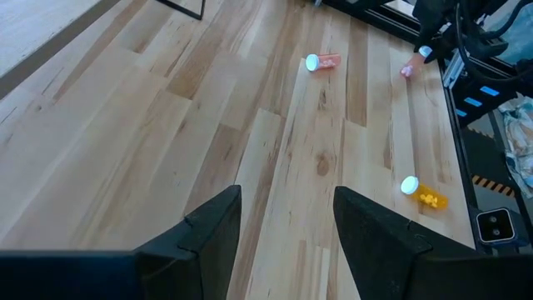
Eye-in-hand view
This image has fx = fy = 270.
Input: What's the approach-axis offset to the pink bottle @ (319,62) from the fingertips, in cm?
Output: 38.1 cm.
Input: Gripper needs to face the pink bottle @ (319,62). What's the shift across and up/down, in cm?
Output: Slide 7.4 cm to the right and 4.3 cm up.
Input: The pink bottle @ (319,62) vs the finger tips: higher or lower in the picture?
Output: The pink bottle @ (319,62) is higher in the picture.
